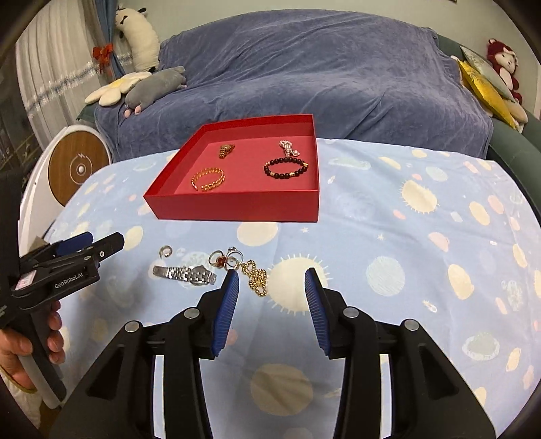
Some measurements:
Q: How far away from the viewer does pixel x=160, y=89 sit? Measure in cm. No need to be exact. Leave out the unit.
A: 94
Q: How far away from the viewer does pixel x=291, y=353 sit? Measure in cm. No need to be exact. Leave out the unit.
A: 15
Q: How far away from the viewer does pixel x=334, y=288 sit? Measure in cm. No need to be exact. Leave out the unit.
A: 19
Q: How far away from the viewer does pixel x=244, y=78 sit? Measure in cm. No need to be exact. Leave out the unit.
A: 96
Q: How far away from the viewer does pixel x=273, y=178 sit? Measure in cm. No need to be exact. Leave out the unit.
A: 32
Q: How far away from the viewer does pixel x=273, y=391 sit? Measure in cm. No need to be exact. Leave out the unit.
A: 13
